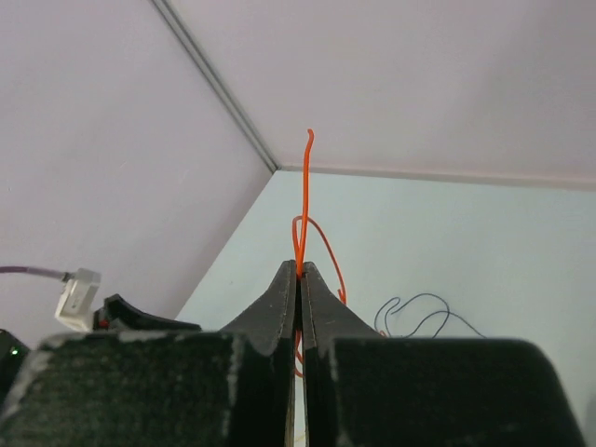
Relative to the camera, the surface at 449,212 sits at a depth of 742 mm.
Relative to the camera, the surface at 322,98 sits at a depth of 809 mm.
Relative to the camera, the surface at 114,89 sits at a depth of 778 mm.
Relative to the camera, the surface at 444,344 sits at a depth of 33 mm.
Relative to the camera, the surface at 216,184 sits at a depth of 1027 mm.
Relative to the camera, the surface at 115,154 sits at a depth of 805 mm.
